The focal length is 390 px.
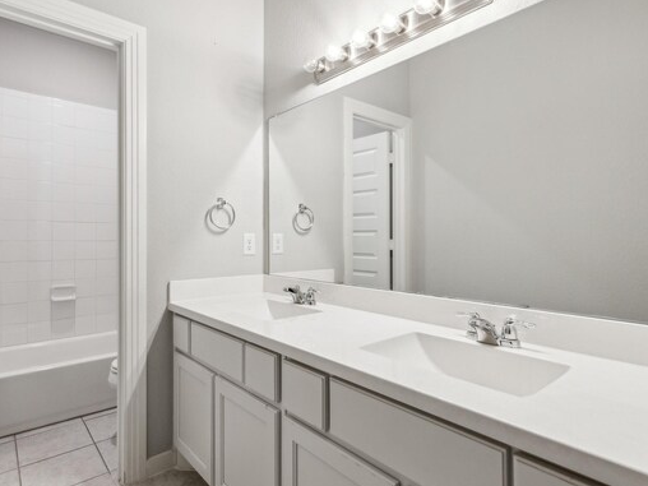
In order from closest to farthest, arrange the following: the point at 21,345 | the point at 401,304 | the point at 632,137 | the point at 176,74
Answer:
the point at 632,137 < the point at 401,304 < the point at 176,74 < the point at 21,345

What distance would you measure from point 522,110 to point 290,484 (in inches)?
49.9

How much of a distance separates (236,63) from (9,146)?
175 cm

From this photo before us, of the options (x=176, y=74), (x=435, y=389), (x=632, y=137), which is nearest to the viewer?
(x=435, y=389)

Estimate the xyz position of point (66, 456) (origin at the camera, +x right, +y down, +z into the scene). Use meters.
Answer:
(-1.28, 1.06, 1.86)

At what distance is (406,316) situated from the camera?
143cm

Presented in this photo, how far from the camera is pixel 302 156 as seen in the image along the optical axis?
1931mm

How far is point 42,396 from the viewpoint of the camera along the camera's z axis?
2.13 m

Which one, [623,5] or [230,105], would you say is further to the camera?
[230,105]

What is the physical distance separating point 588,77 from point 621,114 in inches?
5.1

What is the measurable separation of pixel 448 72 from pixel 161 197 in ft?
4.26

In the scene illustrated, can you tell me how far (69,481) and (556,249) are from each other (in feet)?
6.95

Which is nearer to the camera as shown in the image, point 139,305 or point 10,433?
point 139,305

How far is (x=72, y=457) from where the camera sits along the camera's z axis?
1855 mm

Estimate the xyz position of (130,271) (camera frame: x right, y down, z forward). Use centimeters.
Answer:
(-85, 12, 164)

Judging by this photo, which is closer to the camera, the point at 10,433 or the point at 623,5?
the point at 623,5

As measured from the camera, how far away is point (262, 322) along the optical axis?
52.8 inches

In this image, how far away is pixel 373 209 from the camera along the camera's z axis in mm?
1592

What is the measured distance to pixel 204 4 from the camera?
1884 mm

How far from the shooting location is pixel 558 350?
3.48ft

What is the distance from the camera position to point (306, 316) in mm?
1474

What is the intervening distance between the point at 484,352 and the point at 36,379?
2365 millimetres

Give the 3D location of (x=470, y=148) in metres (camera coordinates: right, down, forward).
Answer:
(0.47, -0.31, 1.28)
